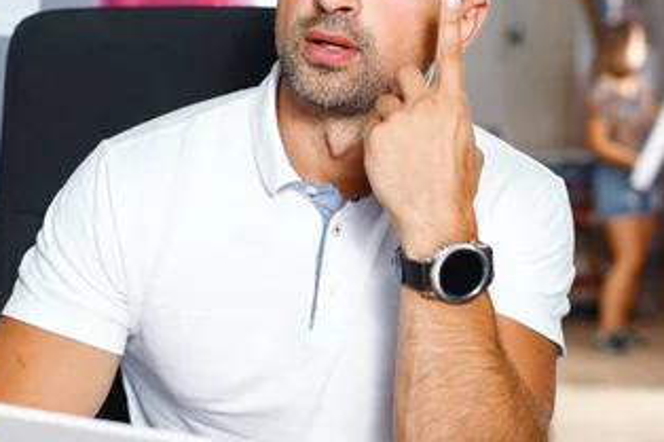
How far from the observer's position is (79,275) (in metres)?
1.42

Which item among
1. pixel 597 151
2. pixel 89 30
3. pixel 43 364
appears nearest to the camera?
pixel 43 364

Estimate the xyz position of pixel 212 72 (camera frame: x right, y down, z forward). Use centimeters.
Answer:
(-13, -17, 166)

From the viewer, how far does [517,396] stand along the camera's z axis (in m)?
1.32

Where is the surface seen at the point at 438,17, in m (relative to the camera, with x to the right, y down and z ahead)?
(0.11, -0.21, 1.53)

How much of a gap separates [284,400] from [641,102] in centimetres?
625

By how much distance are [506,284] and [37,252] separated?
460 mm

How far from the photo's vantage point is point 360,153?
1.54 meters

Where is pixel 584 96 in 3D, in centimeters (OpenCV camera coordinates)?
(166, -82, 986)

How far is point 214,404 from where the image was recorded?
145 centimetres

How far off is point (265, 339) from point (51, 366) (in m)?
0.21

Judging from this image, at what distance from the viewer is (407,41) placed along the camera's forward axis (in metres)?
1.51

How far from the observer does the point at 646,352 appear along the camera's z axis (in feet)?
23.4

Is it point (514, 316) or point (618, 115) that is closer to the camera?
point (514, 316)

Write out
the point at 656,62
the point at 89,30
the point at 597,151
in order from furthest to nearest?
the point at 656,62, the point at 597,151, the point at 89,30

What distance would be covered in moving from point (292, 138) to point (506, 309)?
285mm

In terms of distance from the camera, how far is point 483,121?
997 centimetres

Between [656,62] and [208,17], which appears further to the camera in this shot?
[656,62]

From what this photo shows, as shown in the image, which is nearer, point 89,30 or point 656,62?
point 89,30

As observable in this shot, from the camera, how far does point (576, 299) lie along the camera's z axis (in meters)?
8.58

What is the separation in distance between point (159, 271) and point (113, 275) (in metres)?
0.05

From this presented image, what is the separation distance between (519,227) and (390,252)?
0.43 ft

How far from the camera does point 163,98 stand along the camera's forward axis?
1.65 meters
